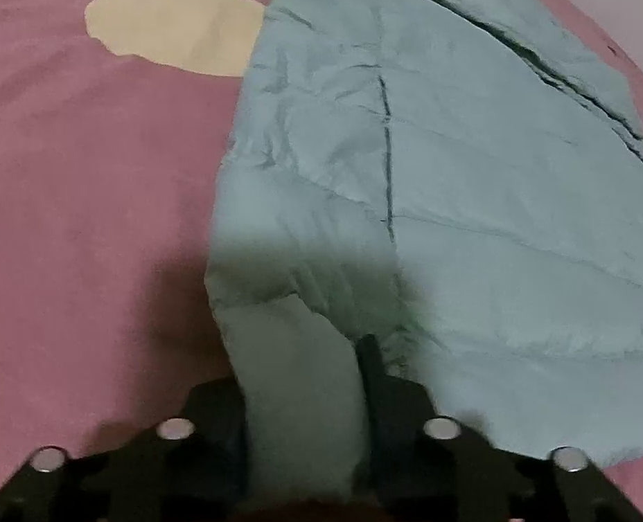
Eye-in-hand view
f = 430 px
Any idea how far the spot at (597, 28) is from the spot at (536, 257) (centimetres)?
About 99.5 centimetres.
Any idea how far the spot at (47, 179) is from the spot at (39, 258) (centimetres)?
About 3.0 centimetres.
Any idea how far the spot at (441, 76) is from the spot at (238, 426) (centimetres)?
About 23.3 centimetres.
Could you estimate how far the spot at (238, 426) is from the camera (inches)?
3.3 inches from the camera.
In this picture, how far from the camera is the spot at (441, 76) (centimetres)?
Approximately 23.7 centimetres.
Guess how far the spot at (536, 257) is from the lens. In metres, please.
Depth: 0.197 metres.
